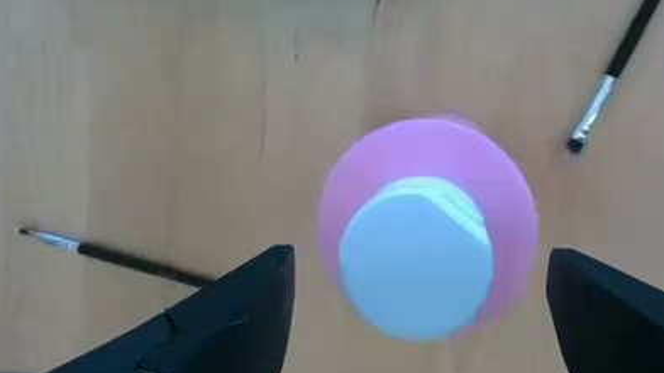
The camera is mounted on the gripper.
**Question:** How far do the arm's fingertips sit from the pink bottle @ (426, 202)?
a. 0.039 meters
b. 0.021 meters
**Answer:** b. 0.021 meters

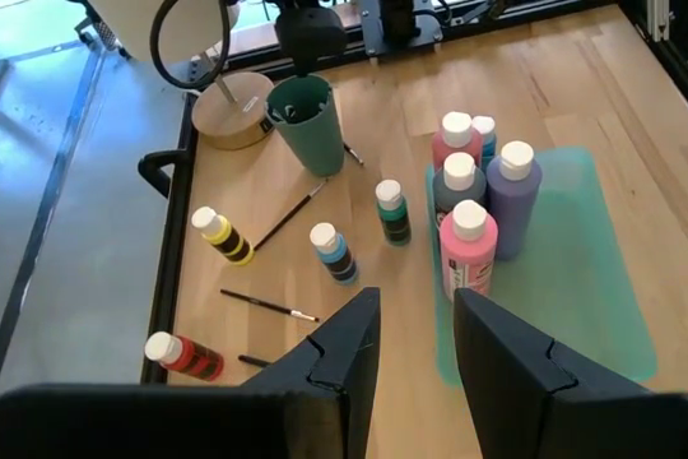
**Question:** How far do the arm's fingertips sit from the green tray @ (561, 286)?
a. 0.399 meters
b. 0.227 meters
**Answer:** a. 0.399 meters

